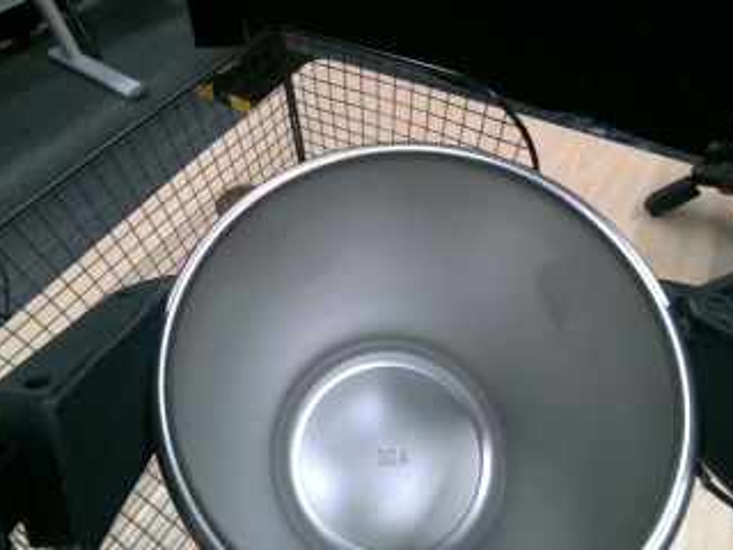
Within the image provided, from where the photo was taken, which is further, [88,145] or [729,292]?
[88,145]

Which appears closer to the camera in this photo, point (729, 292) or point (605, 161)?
point (729, 292)

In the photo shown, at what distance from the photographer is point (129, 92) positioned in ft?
5.47

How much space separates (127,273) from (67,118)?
1.53 meters

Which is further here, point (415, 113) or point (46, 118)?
point (46, 118)

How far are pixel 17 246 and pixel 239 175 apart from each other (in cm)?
106.9

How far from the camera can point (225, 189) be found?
48.9 cm

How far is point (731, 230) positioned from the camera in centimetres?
44.0

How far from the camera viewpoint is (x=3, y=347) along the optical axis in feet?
1.29

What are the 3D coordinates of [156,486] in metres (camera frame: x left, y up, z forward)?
(0.134, -0.136, 0.317)

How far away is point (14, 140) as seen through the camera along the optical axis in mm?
1564

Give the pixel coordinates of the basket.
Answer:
[168,173]

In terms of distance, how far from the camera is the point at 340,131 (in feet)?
1.81

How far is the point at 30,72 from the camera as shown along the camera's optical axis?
71.40 inches

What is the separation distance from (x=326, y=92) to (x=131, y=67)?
1.57m

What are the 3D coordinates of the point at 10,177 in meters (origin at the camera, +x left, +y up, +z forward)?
(1.049, 0.287, 1.458)

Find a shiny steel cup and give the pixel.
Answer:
[422, 379]

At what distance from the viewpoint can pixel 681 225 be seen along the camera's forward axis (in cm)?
44.4

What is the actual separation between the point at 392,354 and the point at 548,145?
461mm
